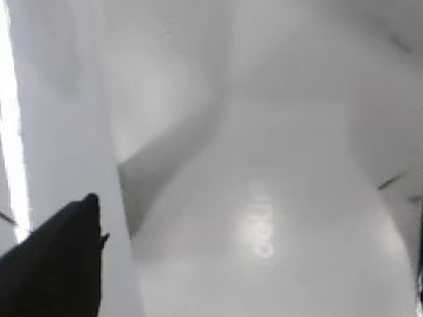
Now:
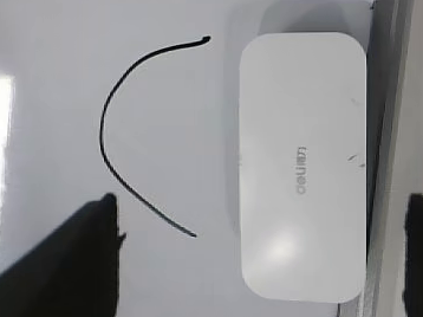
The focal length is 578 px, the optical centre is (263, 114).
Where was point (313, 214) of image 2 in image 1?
[287, 268]
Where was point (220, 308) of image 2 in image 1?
out of view
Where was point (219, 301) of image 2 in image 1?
out of view
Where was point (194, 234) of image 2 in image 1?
hidden
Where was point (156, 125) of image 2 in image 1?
out of view
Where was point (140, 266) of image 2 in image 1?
out of view
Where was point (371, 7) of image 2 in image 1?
out of view
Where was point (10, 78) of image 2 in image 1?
out of view
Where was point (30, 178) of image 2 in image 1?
out of view
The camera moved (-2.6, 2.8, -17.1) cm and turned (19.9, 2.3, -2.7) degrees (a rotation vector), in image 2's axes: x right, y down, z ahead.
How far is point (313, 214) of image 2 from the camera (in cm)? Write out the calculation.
Same point in image 1: (287, 268)
Lens distortion: small
Corrected for the turn = (287, 268) rotated by (-19.9, -2.3, 2.7) degrees = (252, 516)
Disparity in y = 516 - 214 = 302 px
Pixels from centre = 516 - 114 = 402 px
Depth = (focal length × move down - pixels from centre × move ahead) / disparity = (578 × 2.8 - 402 × (-17.1)) / 302 = (1618.4 - (-6874.2)) / 302 = 8492.6 / 302 = 28.1 cm
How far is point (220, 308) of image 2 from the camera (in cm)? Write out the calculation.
Same point in image 1: out of view, so can't triangulate
Estimated depth ≈ 32.0 cm
